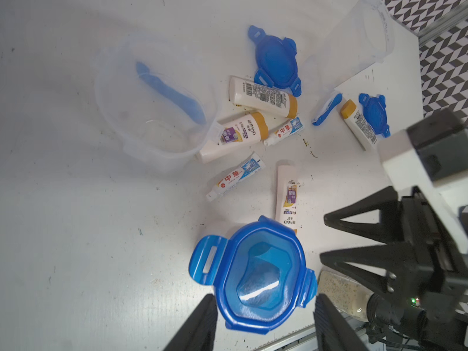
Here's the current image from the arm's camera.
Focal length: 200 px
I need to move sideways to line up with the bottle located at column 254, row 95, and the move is 0.4cm left.
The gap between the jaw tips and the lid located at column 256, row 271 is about 7.2cm.
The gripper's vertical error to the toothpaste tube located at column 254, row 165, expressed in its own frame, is 2.5cm down.
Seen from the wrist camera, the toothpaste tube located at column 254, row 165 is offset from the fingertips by 0.4cm left.
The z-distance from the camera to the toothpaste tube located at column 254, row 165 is 31.9cm.
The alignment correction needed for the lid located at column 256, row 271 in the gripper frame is 0.1cm left and 4.5cm down.
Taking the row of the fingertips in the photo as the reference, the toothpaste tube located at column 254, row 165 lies above it.
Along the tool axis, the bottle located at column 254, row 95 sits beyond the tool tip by 27.7cm.
